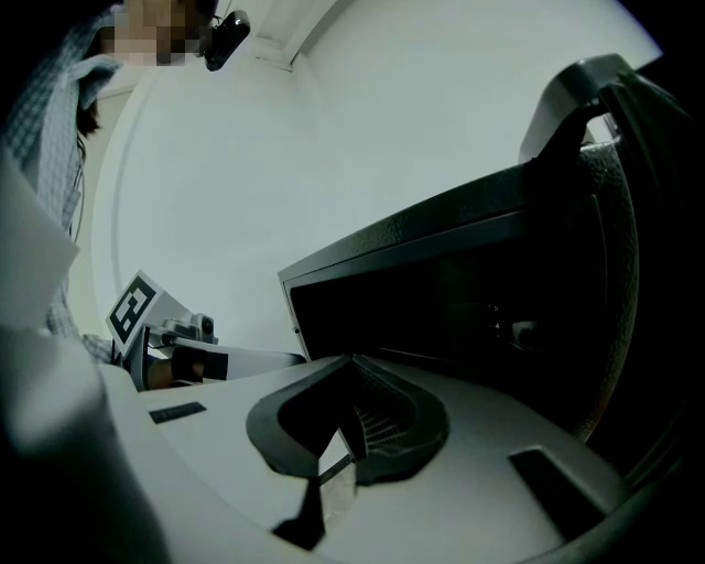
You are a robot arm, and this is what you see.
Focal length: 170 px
**Judging from the image, how far is the point at 206,243 from the point at 283,159, in m?**
0.472 m

**As seen in the photo, which lies farther from the camera: the point at 294,236 or the point at 247,241?**
The point at 294,236

**Give the depth of the point at 206,243 relative to the camera. Answer in m.**
0.423 m

**Can you tell if the point at 429,213 is closer to the camera than the point at 283,159? Reply YES or NO.**
YES

**Estimate the distance from the camera to the point at 304,344. Answer in m.**
0.264 m

**How far back from the lens is the point at 272,327, in m?**
0.523 m

